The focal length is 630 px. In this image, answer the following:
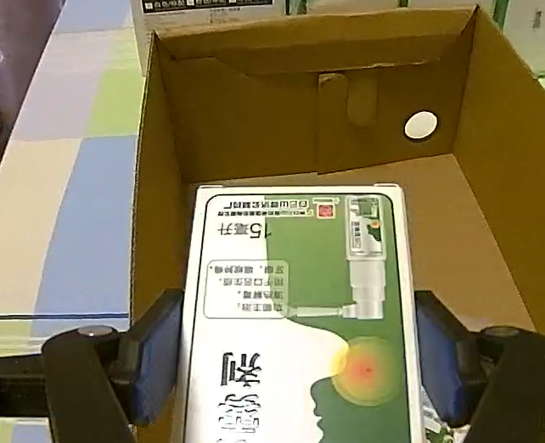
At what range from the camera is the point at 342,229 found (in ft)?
0.51

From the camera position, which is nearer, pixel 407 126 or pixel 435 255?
pixel 435 255

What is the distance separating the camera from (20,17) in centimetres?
150.2

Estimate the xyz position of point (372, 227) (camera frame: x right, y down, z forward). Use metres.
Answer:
(0.024, 0.002, 0.154)

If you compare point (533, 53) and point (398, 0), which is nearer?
point (398, 0)

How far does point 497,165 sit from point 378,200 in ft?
0.86

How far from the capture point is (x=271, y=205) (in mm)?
160

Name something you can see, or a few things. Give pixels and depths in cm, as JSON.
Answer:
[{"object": "open cardboard box", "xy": [522, 154], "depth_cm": 35.0}]

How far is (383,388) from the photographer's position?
0.432 feet

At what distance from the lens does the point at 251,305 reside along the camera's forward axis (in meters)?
0.14

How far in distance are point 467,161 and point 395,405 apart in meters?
0.34

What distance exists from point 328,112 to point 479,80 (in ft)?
0.34

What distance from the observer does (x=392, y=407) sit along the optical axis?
5.09 inches

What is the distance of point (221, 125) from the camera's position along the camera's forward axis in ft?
1.40

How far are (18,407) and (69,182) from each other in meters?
0.40

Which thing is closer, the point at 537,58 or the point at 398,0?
the point at 398,0

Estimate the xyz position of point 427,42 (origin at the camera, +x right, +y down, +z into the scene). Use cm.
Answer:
(10.0, -11.4, 38.9)

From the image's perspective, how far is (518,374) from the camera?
8.8cm
